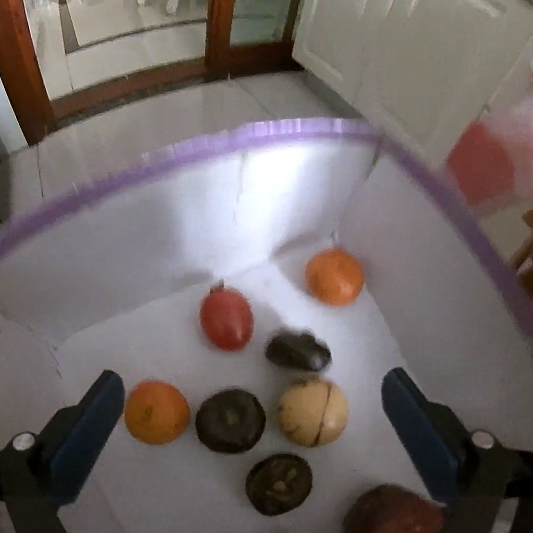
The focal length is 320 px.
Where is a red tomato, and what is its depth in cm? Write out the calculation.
Location: (226, 318)
Edge pixels: (226, 287), (226, 351)
Size in the image = 351 − 287 = 64 px
Actual size ≈ 4.0 cm
Depth = focal length × actual size / size in the image = 320 × 4.0 / 64 = 20.0 cm
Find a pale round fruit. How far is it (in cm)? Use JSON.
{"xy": [311, 412], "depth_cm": 16.3}
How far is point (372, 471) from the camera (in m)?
0.18
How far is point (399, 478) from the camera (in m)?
0.18
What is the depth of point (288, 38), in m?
1.09
